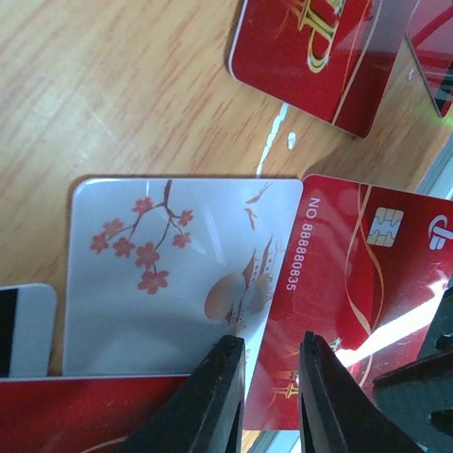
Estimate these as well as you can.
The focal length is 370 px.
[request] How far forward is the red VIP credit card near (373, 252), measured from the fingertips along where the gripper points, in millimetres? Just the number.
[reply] 20
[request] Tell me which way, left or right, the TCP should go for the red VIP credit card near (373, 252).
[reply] right
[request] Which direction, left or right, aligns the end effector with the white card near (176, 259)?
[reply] left
